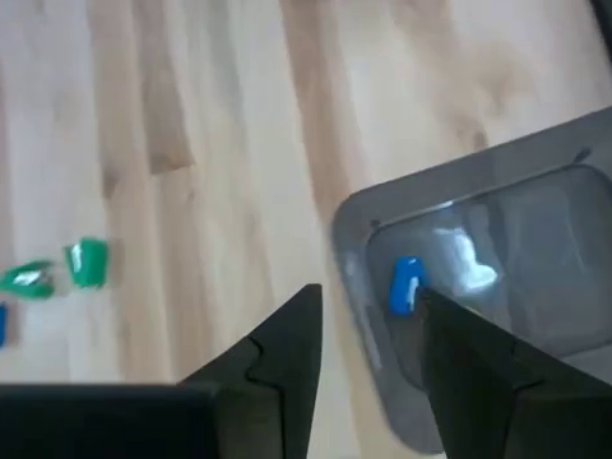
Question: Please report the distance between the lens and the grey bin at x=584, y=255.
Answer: 265 millimeters

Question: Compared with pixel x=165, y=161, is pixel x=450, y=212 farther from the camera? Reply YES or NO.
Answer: NO

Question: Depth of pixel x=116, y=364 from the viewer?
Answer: 330 millimeters

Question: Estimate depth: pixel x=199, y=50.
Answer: 357 millimeters

